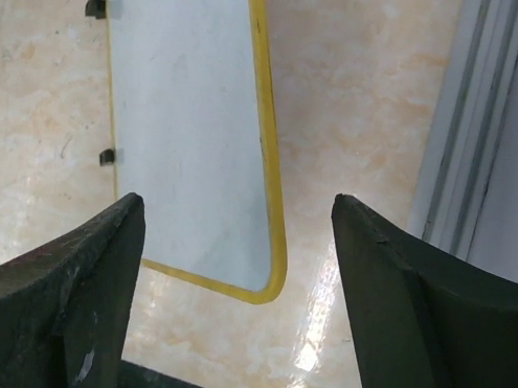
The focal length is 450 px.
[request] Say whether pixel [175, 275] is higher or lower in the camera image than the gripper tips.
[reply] Lower.
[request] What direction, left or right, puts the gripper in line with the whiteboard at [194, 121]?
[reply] Left.
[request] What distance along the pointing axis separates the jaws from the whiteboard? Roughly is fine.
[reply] Approx. 4 in.
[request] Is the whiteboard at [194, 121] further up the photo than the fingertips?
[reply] Yes.
